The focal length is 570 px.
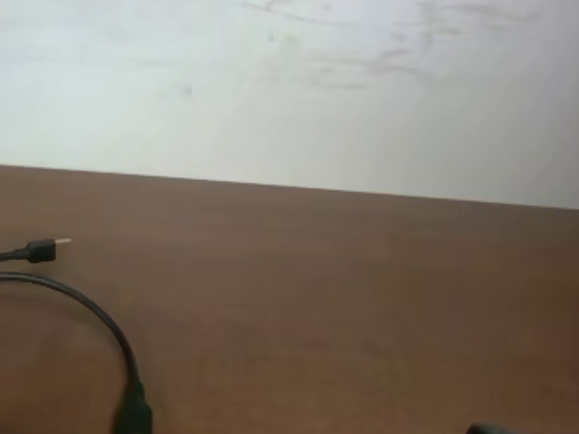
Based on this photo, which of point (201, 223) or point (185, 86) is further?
point (185, 86)

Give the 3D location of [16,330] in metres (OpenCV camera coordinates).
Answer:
(-0.188, 0.078, 0.362)

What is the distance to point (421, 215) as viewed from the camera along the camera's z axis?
1.984 feet

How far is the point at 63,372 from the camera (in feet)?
1.091

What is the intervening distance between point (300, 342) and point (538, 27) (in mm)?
385

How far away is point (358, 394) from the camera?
35.5 cm

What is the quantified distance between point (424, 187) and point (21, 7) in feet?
1.501

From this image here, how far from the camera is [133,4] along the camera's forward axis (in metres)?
0.545

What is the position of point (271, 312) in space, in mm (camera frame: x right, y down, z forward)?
(-15, 71, 421)

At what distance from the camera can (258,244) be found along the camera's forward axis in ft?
1.673

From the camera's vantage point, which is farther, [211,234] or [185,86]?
[185,86]

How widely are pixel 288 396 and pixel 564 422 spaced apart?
6.38 inches

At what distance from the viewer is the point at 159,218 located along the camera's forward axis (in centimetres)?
53.4

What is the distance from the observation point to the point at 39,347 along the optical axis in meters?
0.351

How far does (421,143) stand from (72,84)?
36.9 centimetres

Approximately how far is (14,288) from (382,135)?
1.292 ft

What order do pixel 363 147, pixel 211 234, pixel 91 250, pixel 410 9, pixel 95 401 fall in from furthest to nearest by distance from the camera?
pixel 363 147 > pixel 410 9 > pixel 211 234 > pixel 91 250 > pixel 95 401

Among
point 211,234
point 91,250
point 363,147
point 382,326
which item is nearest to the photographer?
point 382,326

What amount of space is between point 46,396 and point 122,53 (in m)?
0.374

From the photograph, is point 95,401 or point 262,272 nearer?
point 95,401

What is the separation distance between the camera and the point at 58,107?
585 millimetres

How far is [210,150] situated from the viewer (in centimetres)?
61.4

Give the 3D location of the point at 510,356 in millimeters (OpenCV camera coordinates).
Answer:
(147, 96, 412)
